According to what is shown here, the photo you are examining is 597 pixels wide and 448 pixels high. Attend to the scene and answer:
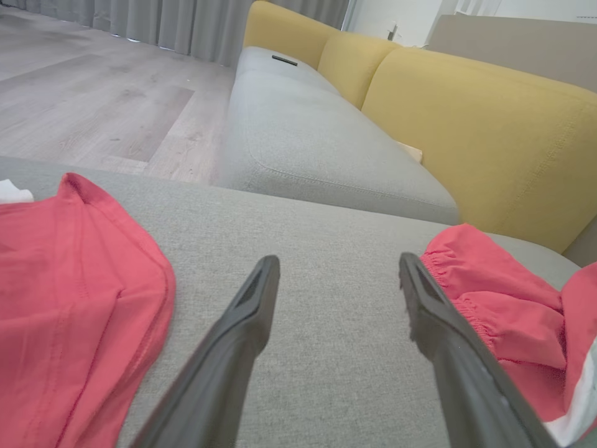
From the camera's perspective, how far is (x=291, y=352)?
204 mm

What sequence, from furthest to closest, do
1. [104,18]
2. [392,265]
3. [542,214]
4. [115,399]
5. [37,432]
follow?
[104,18]
[542,214]
[392,265]
[115,399]
[37,432]

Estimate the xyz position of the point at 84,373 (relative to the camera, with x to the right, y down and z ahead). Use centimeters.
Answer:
(-10.8, 7.5, 15.9)

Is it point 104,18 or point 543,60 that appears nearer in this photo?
point 543,60

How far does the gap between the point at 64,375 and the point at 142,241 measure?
0.119m

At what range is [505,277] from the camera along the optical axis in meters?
0.252

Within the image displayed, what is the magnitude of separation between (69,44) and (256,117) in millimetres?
2355

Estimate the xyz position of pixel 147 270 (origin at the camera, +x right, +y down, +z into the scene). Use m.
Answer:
(-0.103, 0.033, 0.221)

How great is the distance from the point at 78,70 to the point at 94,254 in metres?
2.156

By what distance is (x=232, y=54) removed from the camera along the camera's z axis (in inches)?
132.45

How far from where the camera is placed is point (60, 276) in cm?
21.0

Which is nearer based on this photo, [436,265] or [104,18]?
[436,265]

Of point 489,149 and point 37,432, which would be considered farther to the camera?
point 489,149

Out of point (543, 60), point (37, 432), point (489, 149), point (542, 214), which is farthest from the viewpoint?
point (543, 60)

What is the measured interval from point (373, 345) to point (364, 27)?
308.6 centimetres

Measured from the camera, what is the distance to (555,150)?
59.5cm

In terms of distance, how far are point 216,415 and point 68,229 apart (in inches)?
9.91

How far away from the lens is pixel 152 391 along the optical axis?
0.546 ft

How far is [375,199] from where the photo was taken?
64.7cm

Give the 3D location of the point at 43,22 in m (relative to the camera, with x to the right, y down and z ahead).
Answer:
(-2.119, -1.680, 2.708)

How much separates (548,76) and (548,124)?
1.659 feet

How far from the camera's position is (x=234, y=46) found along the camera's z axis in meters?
3.329

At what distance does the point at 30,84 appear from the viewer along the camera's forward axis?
149.2 cm
